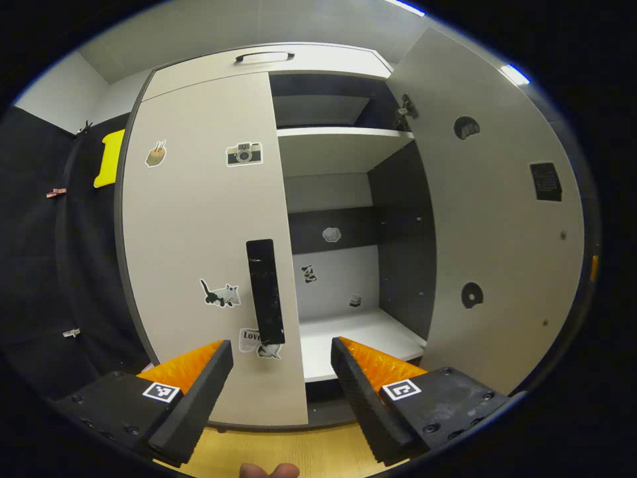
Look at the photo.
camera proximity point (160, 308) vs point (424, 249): Point (160, 308)
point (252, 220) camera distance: 25.7 centimeters
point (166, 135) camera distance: 23.1 centimeters
